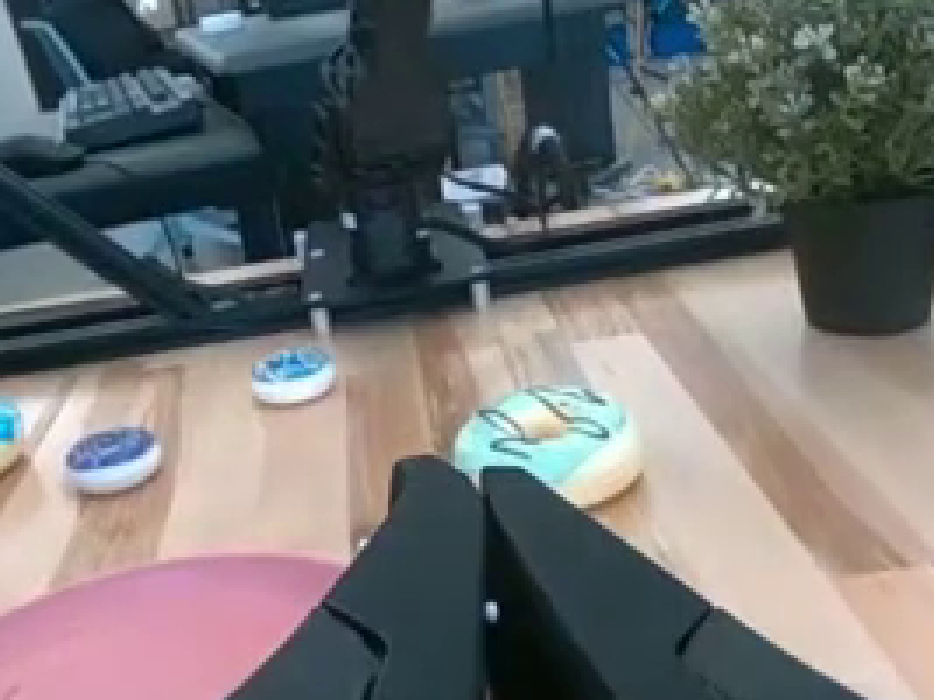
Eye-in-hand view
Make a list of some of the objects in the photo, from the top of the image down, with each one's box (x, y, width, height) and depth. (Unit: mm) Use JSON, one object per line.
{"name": "computer keyboard", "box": [63, 70, 140, 80], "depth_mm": 1242}
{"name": "toy donut", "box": [252, 346, 84, 60], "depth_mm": 670}
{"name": "toy donut", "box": [455, 385, 185, 123], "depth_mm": 500}
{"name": "toy donut", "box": [66, 427, 98, 67], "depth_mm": 596}

